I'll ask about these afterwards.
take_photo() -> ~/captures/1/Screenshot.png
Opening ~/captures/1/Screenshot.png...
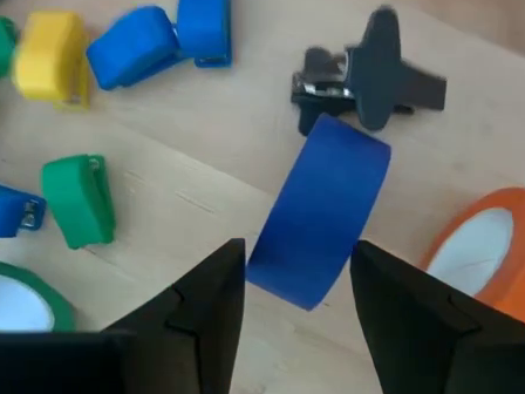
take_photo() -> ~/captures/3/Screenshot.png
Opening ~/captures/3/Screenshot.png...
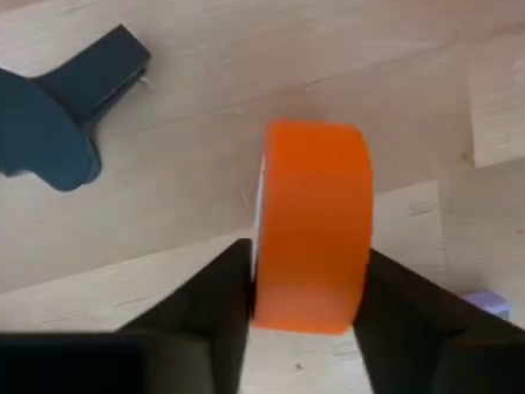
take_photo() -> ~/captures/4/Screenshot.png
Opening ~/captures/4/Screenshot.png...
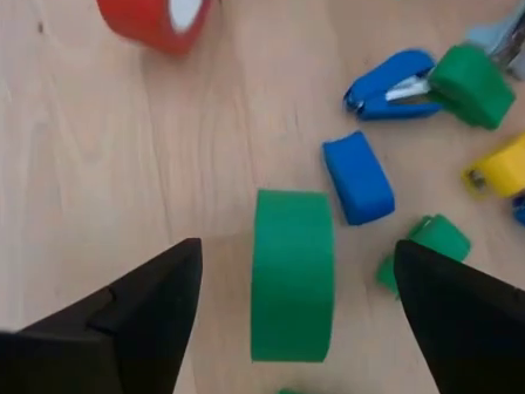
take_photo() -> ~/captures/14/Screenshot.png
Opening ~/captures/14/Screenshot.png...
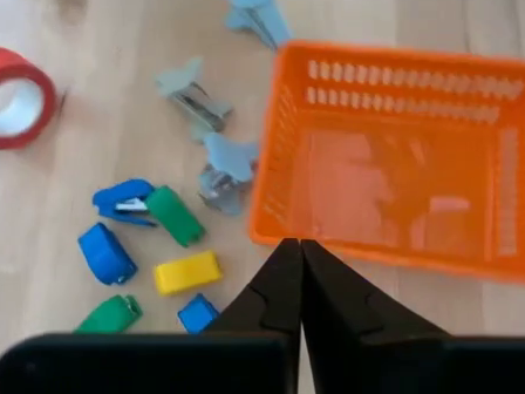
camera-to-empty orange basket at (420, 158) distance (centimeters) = 24
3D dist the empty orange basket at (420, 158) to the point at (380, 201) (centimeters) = 4
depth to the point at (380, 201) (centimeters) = 23
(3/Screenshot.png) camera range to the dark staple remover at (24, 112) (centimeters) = 9
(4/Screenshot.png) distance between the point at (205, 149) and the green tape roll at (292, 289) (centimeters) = 9
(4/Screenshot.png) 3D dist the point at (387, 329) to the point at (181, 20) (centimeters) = 16
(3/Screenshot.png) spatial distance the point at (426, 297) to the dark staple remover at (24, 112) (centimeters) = 10
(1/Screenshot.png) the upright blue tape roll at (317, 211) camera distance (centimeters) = 10
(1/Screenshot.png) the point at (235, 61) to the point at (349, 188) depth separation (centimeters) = 6
